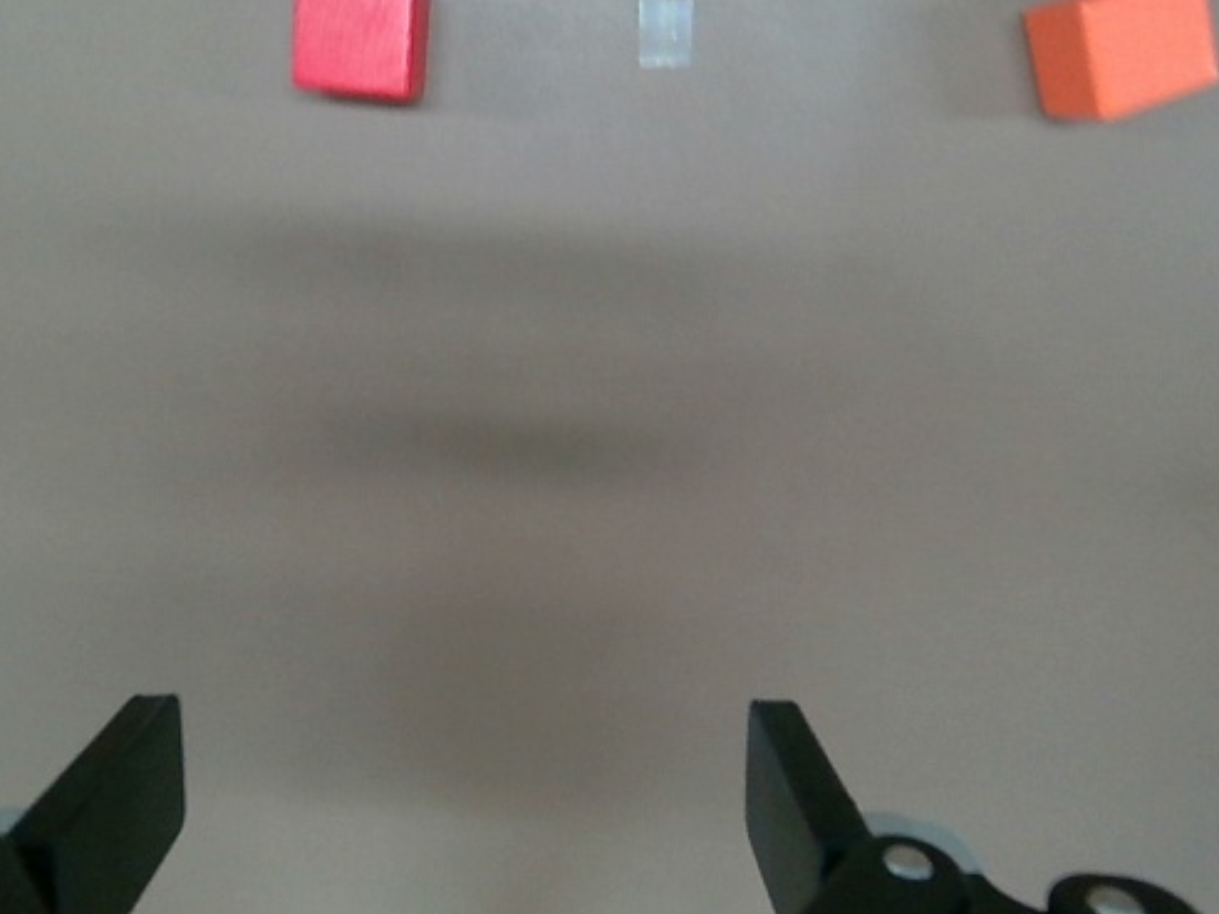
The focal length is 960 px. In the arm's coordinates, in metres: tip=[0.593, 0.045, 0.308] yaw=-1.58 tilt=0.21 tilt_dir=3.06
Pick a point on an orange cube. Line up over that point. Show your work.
Orange cube: pixel (1123, 48)
Going straight down, the gripper lands at: (516, 295)
Error right in the picture ≈ 0.249 m
Error up in the picture ≈ 0.110 m
Picture right, in the arm's axes = (cos(yaw), sin(yaw)) = (cos(-1.58), sin(-1.58)) = (-0.009, -1.000)
Picture up, in the arm's axes = (-sin(yaw), cos(yaw)) = (1.000, -0.009)
Move = error right × picture right + error up × picture up = 0.249 × (-0.009, -1.000) + 0.110 × (1.000, -0.009) = (0.108, -0.250) m
Target = tip + move = (0.593, 0.045) + (0.108, -0.250) = (0.701, -0.205) m
Length of the move = √(0.108² + (-0.250)²) = 0.272 m
Lined up already (within 0.02 m)? 0.272 ≥ 0.02, so no
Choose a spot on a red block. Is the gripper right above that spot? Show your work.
Red block: pixel (362, 18)
Going straight down, the gripper lands at: (516, 295)
Error right in the picture ≈ -0.059 m
Error up in the picture ≈ 0.125 m
Picture right, in the arm's axes = (cos(yaw), sin(yaw)) = (cos(-1.58), sin(-1.58)) = (-0.009, -1.000)
Picture up, in the arm's axes = (-sin(yaw), cos(yaw)) = (1.000, -0.009)
Move = error right × picture right + error up × picture up = -0.059 × (-0.009, -1.000) + 0.125 × (1.000, -0.009) = (0.126, 0.058) m
Target = tip + move = (0.593, 0.045) + (0.126, 0.058) = (0.719, 0.103) m
Length of the move = √(0.126² + 0.058²) = 0.139 m
Lined up (within 0.02 m)? 0.139 ≥ 0.02, so no
